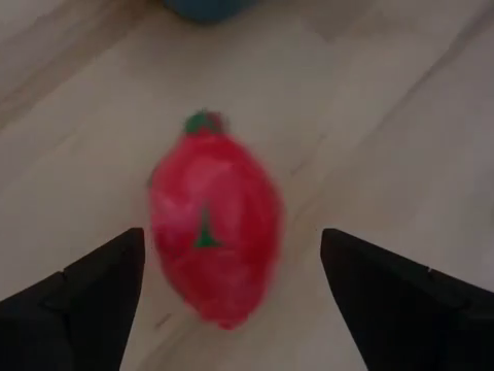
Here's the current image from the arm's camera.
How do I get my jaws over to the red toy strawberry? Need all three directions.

7mm left / 16mm up / 1mm forward

